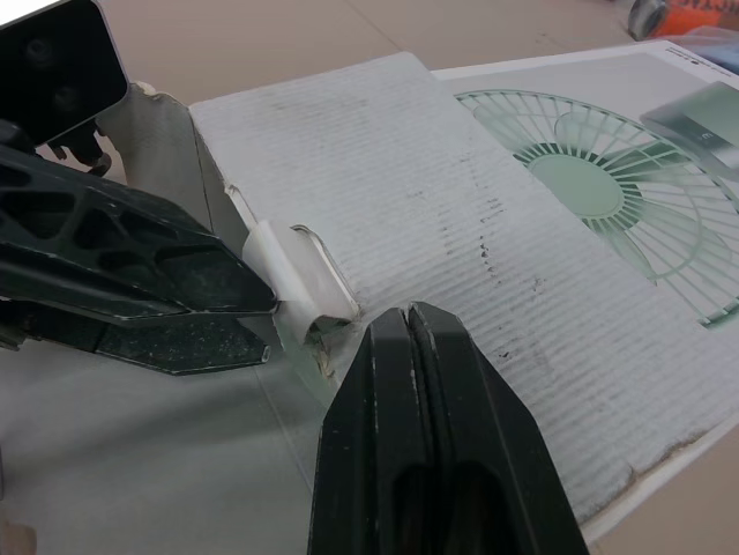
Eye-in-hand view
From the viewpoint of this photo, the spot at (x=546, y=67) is 7.7 inches away.
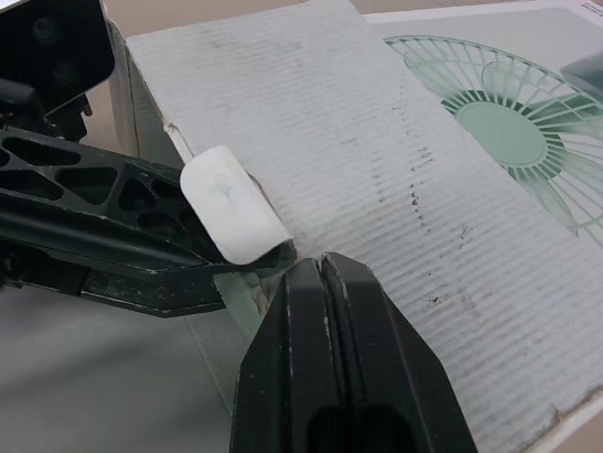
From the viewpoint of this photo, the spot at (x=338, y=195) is 4.4 inches away.
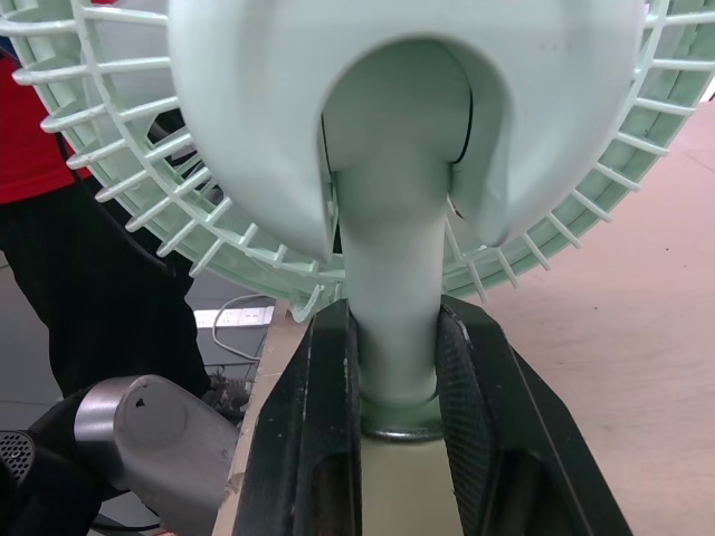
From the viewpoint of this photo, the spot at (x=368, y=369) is 3.6 inches away.
